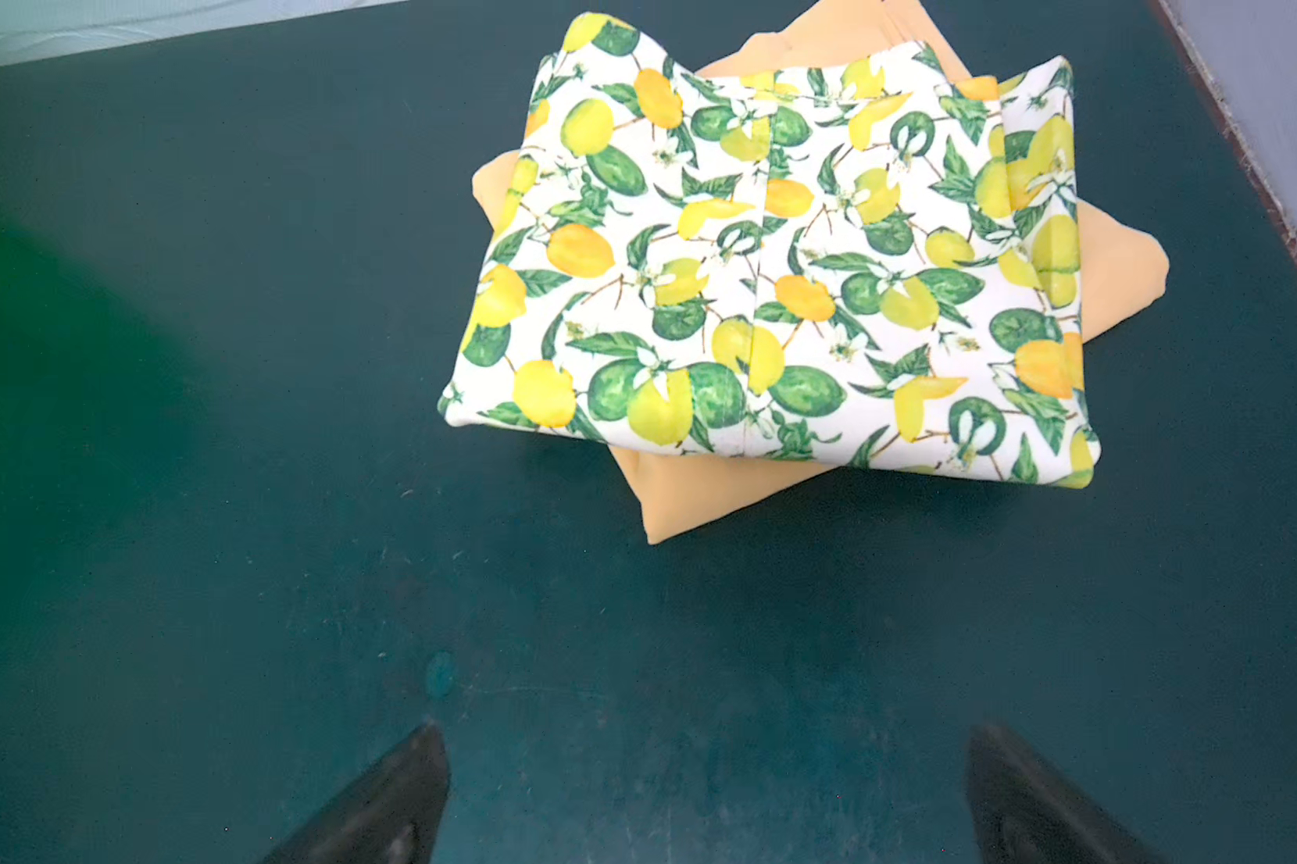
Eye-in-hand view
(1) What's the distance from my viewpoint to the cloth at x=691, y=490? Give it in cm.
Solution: roughly 20.3 cm
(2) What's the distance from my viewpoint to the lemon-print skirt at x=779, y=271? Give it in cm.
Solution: roughly 20.3 cm
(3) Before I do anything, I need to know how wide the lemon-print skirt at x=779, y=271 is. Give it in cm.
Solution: roughly 22.1 cm
